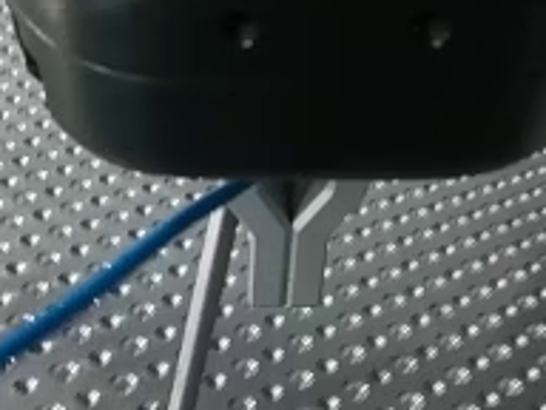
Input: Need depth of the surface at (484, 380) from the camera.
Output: 12.9 in
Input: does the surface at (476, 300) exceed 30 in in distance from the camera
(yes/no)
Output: no
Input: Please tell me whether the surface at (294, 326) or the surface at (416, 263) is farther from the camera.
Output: the surface at (416, 263)
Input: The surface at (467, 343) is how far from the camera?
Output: 13.6 in
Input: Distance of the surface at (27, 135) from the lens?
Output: 16.1 in
